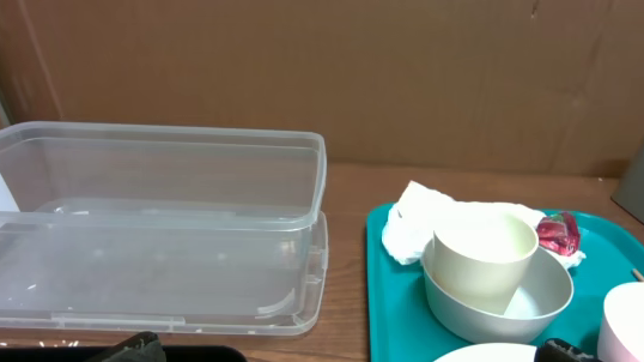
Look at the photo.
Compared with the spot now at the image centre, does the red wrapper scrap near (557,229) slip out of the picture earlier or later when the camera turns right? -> later
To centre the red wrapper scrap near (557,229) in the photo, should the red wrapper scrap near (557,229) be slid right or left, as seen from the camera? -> left
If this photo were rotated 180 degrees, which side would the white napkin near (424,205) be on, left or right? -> left
